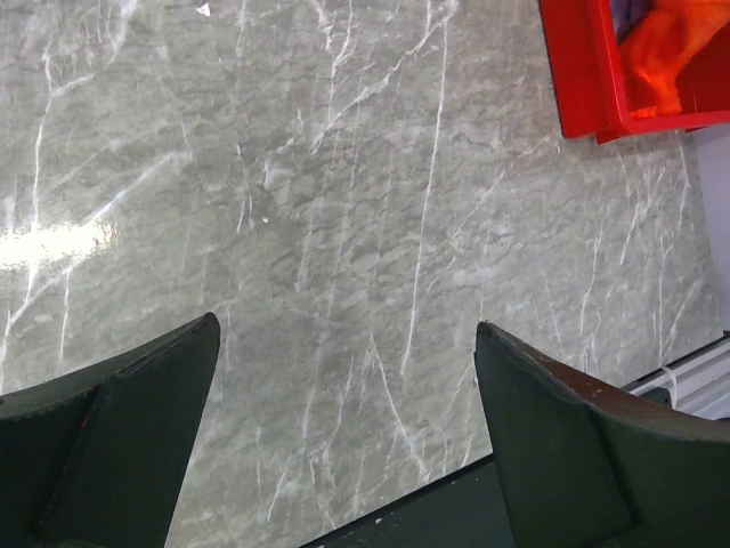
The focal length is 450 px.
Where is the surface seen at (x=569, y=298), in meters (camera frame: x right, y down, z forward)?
(0.222, 0.023, 0.479)

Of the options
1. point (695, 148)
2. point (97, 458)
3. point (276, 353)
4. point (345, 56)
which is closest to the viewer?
point (97, 458)

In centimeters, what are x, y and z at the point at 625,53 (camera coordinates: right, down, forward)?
(27.9, -23.8, 47.0)

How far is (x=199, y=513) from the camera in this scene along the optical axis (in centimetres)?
31.6

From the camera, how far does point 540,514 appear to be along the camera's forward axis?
95 millimetres

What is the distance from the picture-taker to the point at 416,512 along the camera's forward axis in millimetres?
389

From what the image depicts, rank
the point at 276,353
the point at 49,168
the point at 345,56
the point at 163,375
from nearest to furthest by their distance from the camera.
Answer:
the point at 163,375 < the point at 49,168 < the point at 276,353 < the point at 345,56

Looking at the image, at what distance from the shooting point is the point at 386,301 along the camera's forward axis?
383 millimetres

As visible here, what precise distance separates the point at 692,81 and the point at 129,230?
2.247 ft

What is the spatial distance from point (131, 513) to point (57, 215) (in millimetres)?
254

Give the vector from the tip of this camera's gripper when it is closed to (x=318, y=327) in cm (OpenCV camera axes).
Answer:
(-3.0, 2.2, 20.8)

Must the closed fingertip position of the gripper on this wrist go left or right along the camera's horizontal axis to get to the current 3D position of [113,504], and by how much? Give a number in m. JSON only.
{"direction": "left", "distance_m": 0.044}

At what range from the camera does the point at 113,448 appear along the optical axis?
8.9cm

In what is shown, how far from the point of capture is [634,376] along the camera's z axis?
524 millimetres

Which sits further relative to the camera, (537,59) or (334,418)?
(537,59)

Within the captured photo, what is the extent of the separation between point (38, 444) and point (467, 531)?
427mm

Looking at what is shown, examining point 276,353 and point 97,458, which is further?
point 276,353

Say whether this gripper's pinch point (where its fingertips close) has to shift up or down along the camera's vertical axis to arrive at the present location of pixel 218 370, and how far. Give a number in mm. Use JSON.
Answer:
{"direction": "down", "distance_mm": 50}

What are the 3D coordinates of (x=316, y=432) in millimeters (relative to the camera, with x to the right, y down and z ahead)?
(-37, 123, 354)

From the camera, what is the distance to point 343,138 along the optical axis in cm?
37.0

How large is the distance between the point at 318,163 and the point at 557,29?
304 mm

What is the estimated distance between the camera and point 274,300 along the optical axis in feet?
1.12

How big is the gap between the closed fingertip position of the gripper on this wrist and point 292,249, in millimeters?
209

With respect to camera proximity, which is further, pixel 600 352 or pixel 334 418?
pixel 600 352

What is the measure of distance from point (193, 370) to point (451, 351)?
31.4cm

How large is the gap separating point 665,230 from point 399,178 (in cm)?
38.5

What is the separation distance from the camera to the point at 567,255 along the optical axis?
478 mm
